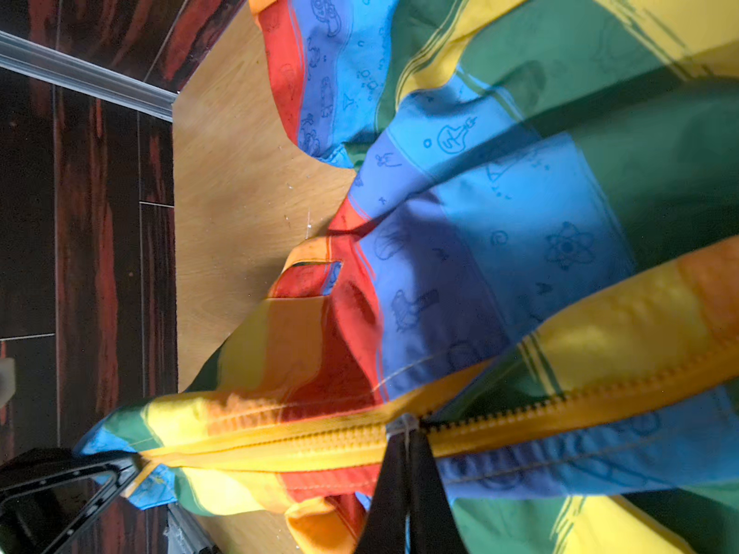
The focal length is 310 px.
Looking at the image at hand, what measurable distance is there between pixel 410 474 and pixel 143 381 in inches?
29.97

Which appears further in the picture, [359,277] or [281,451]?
[359,277]

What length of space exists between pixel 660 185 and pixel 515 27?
0.100 m

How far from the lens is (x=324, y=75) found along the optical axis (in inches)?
10.29

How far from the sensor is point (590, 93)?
124 millimetres

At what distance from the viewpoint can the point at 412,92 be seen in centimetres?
17.7

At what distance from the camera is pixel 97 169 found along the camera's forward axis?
2.087 feet

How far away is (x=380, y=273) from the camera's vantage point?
16.8cm

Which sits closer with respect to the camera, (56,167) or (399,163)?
(399,163)

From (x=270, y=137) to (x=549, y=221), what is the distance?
0.334 metres

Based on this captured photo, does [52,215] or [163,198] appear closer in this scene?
[52,215]

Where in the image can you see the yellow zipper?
[625, 398]

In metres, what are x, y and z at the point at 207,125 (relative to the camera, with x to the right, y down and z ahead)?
(-0.248, -0.222, 0.513)

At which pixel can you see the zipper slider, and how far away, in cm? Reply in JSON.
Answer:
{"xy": [401, 423], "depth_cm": 9.5}

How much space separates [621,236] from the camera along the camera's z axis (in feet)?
0.360

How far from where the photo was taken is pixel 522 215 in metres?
0.131

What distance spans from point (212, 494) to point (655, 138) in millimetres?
293

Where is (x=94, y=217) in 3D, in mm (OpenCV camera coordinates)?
(-499, -103, 631)

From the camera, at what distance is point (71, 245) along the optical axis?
0.608 metres

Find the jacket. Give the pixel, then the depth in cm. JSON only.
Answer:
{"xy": [577, 216], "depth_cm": 11.7}
